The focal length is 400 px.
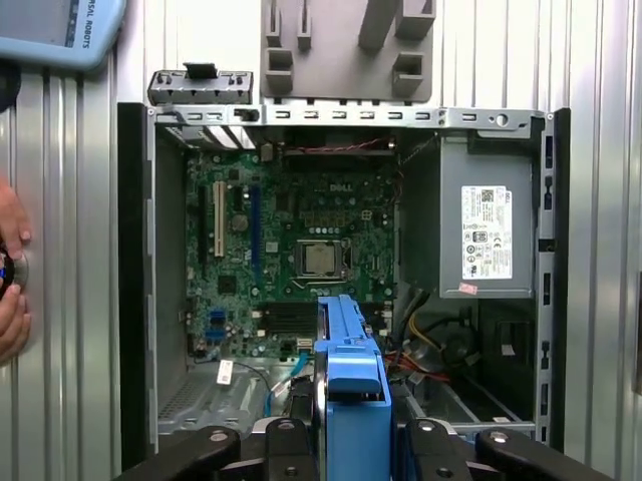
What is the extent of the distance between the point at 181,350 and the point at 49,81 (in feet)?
1.186

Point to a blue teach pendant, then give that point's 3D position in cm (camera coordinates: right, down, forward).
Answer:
(60, 31), at (-29.2, -24.0, 44.0)

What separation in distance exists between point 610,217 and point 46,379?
731 mm

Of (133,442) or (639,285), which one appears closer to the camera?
(133,442)

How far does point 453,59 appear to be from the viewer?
484 mm

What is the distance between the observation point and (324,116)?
12.19 inches

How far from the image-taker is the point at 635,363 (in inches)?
19.65

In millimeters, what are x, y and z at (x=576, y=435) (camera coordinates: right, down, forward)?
(325, 242, 499)

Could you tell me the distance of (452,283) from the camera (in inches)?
13.05

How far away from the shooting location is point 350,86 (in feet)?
1.566

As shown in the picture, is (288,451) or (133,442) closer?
(288,451)

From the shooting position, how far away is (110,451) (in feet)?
1.599

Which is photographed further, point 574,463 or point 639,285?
point 639,285

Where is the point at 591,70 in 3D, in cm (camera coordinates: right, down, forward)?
(33.7, -21.8, 48.8)

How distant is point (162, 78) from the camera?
1.138ft

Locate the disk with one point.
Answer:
(352, 371)

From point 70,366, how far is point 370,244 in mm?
398

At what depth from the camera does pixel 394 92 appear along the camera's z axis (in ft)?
1.563

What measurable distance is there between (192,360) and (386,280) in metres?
0.252

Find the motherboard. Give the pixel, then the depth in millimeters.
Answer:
(291, 261), 469 millimeters
